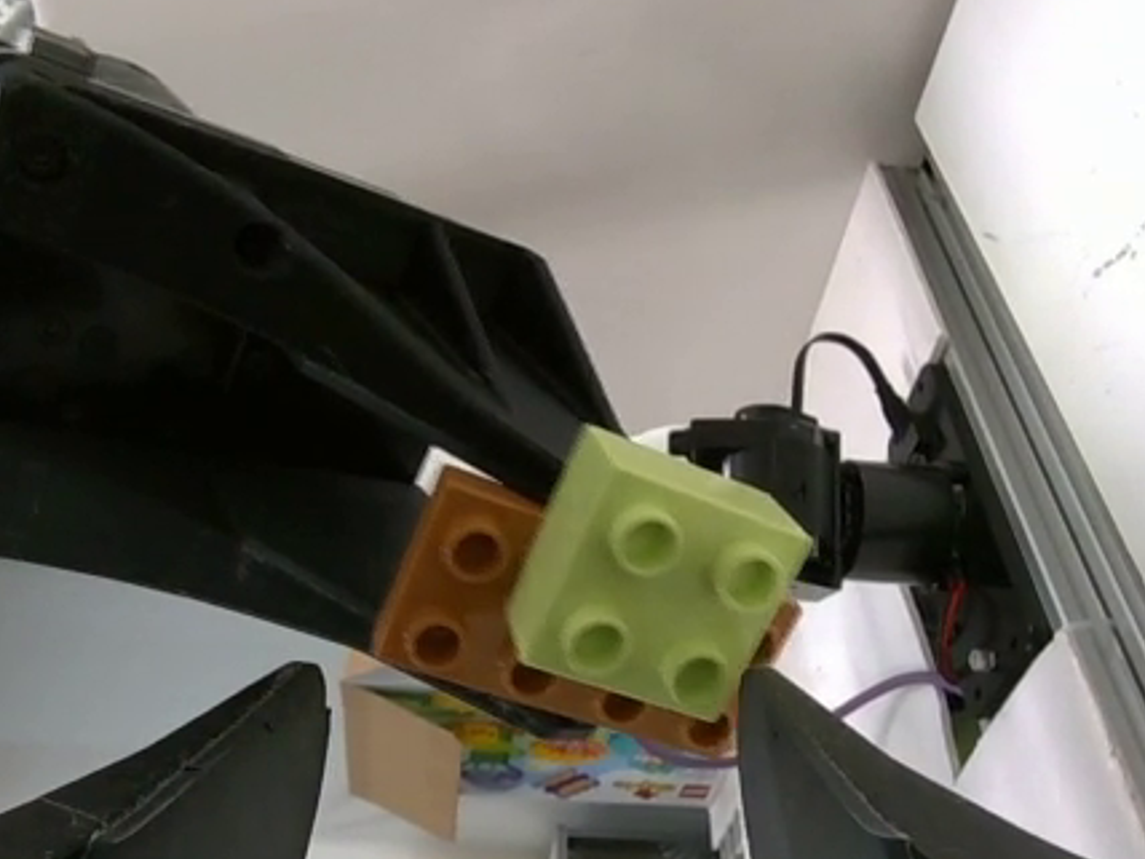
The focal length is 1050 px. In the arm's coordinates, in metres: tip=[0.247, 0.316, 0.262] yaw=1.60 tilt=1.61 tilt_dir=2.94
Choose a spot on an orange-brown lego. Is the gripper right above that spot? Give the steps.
Orange-brown lego: pixel (442, 624)
Spot straight below the gripper: (569, 688)
Gap right in the image: about -0.003 m
Gap up in the image: about 0.013 m
Image right, in the arm's axes = (cos(yaw), sin(yaw)) = (cos(1.60), sin(1.60)) = (-0.029, 1.000)
Image up, in the arm's axes = (-sin(yaw), cos(yaw)) = (-1.000, -0.029)
Move = gap right * image right + gap up * image up = -0.003 * (-0.029, 1.000) + 0.013 * (-1.000, -0.029) = (-0.013, -0.003) m
New position = tip + move = (0.247, 0.316) + (-0.013, -0.003) = (0.234, 0.313) m
Distance to move = sqrt((-0.013)^2 + (-0.003)^2) = 0.013 m
Lined up (within 0.02 m)? 0.013 < 0.02, so yes
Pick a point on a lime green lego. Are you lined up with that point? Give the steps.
Lime green lego: pixel (662, 563)
Spot straight below the gripper: (569, 688)
Gap right in the image: about 0.022 m
Gap up in the image: about 0.003 m
Image right, in the arm's axes = (cos(yaw), sin(yaw)) = (cos(1.60), sin(1.60)) = (-0.029, 1.000)
Image up, in the arm's axes = (-sin(yaw), cos(yaw)) = (-1.000, -0.029)
Move = gap right * image right + gap up * image up = 0.022 * (-0.029, 1.000) + 0.003 * (-1.000, -0.029) = (-0.004, 0.022) m
New position = tip + move = (0.247, 0.316) + (-0.004, 0.022) = (0.243, 0.338) m
Distance to move = sqrt((-0.004)^2 + 0.022^2) = 0.022 m
Lined up (within 0.02 m)? 0.022 >= 0.02, so no
